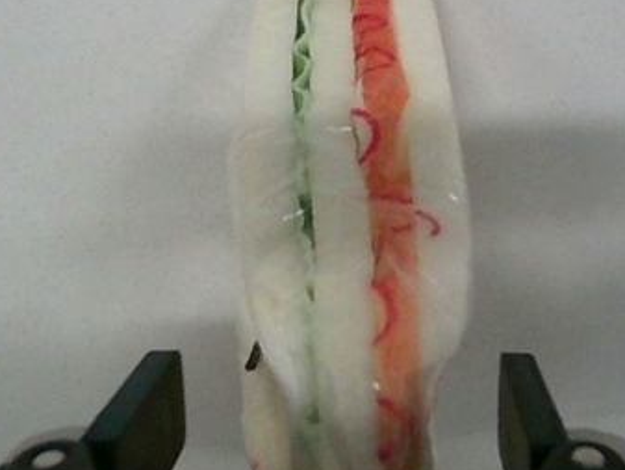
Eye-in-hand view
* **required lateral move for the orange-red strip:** Right.
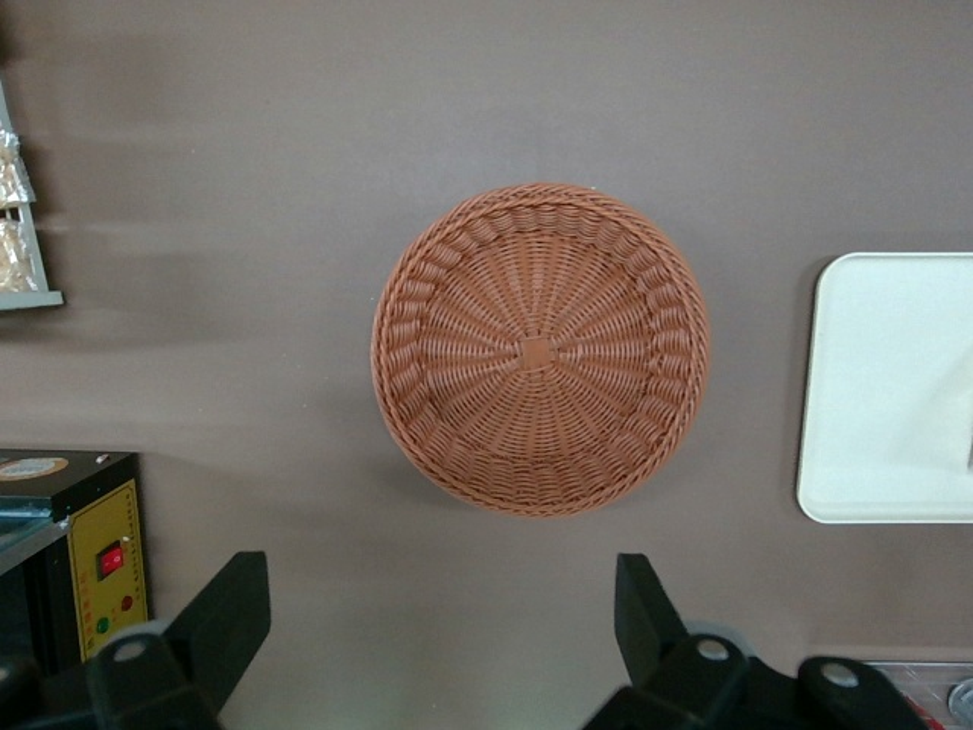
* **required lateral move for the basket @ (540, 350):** Right.
